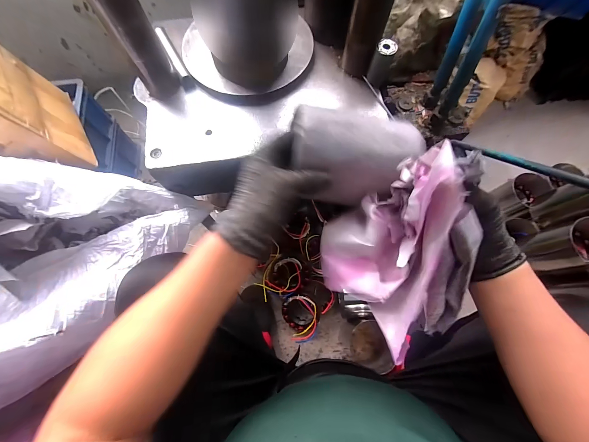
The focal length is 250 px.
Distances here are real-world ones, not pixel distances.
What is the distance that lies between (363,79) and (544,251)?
618mm

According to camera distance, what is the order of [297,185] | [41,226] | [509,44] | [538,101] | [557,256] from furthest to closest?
[538,101]
[509,44]
[557,256]
[41,226]
[297,185]

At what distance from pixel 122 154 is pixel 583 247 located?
51.73 inches

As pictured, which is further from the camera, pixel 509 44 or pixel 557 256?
pixel 509 44

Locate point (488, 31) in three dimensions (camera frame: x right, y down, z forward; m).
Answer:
(0.312, -0.303, 0.408)

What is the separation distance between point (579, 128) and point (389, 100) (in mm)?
1063

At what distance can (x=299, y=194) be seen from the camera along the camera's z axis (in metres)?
0.278

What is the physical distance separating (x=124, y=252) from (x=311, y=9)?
24.48 inches

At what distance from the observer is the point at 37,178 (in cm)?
43.9

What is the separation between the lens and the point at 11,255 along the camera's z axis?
47.6 cm

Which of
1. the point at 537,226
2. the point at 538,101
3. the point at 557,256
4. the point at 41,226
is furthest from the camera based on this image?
the point at 538,101

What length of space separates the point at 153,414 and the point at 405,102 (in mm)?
719

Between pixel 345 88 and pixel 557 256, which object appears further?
pixel 557 256

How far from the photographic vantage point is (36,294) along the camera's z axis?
1.488 ft

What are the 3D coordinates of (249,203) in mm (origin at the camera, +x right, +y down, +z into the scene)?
(-47, -18, 268)

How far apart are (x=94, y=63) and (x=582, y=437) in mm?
1535

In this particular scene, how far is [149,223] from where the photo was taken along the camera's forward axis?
0.516 metres

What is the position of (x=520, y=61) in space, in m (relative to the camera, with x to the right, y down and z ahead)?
(0.852, -0.601, 0.959)

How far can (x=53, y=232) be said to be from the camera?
1.827 feet

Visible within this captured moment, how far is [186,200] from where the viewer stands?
570 millimetres

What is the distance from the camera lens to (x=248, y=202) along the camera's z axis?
269mm

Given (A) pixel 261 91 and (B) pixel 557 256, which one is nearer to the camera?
(A) pixel 261 91

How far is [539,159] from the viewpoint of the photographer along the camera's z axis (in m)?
1.063
